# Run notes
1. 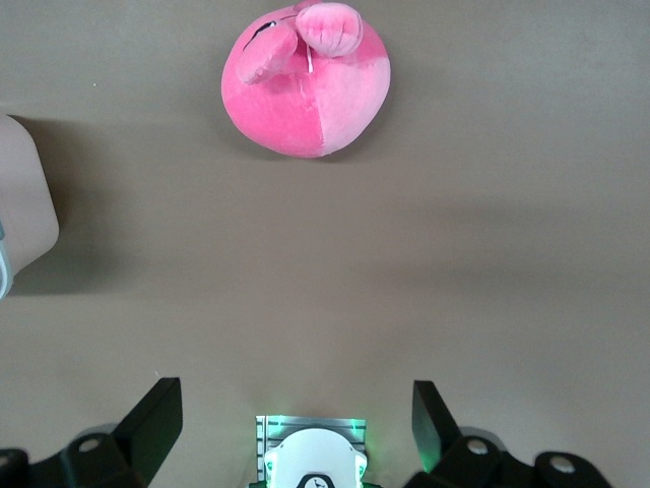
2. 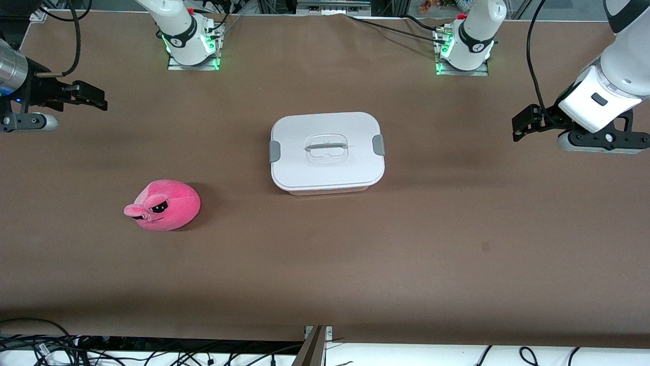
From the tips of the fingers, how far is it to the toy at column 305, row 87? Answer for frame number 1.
approximately 29.7 centimeters
